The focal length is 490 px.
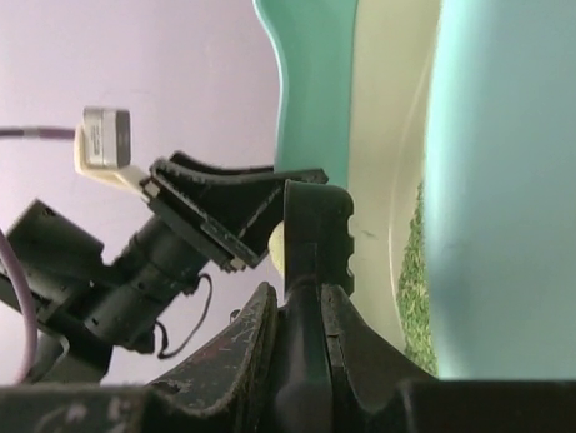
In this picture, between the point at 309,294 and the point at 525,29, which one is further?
the point at 309,294

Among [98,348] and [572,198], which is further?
[98,348]

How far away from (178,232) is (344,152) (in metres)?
0.16

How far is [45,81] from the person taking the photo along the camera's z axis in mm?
642

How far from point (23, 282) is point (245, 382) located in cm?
32.1

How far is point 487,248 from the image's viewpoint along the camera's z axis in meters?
0.13

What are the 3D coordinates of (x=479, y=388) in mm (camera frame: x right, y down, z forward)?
(14, 12, 34)

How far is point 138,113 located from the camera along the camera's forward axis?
2.202ft

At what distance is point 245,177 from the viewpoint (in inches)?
13.90

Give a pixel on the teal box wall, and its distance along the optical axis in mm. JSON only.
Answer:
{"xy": [544, 170], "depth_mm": 121}

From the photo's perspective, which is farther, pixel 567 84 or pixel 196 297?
pixel 196 297

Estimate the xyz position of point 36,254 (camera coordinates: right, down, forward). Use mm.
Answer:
(-173, 26, 347)

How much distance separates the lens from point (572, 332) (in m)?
0.13

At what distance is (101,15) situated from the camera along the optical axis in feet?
2.08

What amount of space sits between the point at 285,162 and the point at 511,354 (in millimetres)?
273

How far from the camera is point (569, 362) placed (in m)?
0.13

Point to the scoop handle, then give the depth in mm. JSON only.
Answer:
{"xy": [316, 233], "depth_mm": 182}

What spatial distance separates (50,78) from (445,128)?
63.8 cm

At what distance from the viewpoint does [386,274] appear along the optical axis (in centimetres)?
44.1
